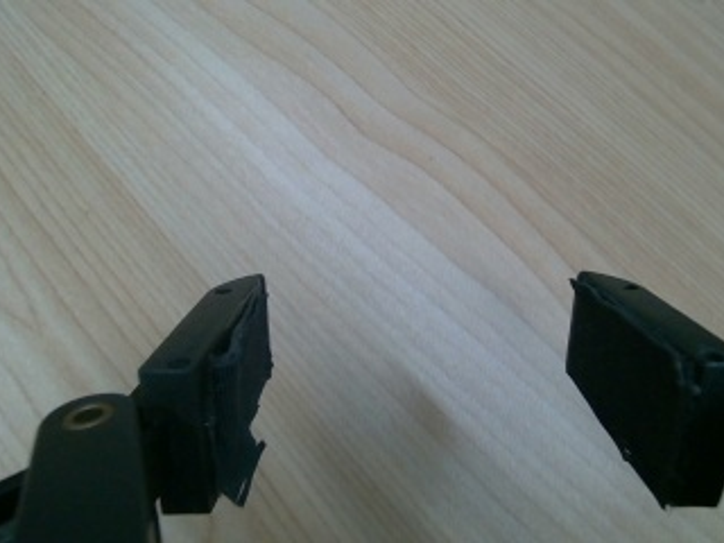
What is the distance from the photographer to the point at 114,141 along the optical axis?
146 mm

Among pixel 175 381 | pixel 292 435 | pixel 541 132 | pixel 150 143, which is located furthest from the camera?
pixel 541 132

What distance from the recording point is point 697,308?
0.16 meters

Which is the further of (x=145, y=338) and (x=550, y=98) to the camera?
(x=550, y=98)

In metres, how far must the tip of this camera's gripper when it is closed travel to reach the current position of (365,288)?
0.03

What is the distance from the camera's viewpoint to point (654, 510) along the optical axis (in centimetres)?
13.4

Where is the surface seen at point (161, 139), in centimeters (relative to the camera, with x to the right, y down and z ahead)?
(-6.0, -4.0, 14.9)

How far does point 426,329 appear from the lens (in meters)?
0.14

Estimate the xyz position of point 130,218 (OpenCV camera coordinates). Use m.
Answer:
(-0.064, -0.015, 0.138)

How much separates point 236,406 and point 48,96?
0.13 metres

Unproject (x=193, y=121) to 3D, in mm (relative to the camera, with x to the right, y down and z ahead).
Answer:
(-52, -46, 153)

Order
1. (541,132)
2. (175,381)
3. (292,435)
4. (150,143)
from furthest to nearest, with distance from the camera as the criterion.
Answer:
(541,132) > (150,143) > (292,435) > (175,381)

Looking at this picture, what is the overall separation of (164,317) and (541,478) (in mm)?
110

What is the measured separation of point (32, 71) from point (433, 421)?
15.6 centimetres

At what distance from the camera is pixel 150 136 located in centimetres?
14.8

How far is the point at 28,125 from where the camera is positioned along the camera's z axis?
14.3 centimetres

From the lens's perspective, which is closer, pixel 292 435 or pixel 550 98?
pixel 292 435

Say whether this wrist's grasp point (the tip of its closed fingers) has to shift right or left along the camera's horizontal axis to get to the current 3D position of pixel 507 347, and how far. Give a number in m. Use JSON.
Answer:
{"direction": "right", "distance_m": 0.030}

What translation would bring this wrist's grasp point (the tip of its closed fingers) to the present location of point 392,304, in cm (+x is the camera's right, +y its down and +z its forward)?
(-0.4, 0.3, 3.1)

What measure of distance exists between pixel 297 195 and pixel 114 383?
71 mm

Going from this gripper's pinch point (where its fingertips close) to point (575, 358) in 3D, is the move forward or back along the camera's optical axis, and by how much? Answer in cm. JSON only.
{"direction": "back", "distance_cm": 1.8}

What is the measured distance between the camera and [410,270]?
148 mm

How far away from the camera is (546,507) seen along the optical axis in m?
0.13

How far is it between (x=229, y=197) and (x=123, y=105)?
0.04 metres

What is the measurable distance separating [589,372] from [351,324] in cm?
6.6

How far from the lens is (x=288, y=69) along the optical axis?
168 mm

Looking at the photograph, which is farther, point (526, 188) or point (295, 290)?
point (526, 188)
